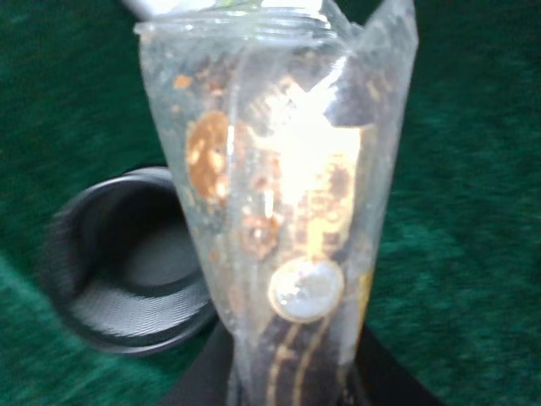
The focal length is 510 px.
I want the one farther from the camera, pixel (445, 231) or pixel (106, 69). Pixel (445, 231) lies farther out.
I want the one farther from the camera, pixel (151, 330) or pixel (481, 166). Pixel (481, 166) lies farther out.
I want the one farther from the camera, pixel (421, 313) or pixel (105, 130). Pixel (421, 313) lies farther out.
Tell me how far into the scene pixel (49, 335) sits, measured from the camera. It's about 13.4 inches away.
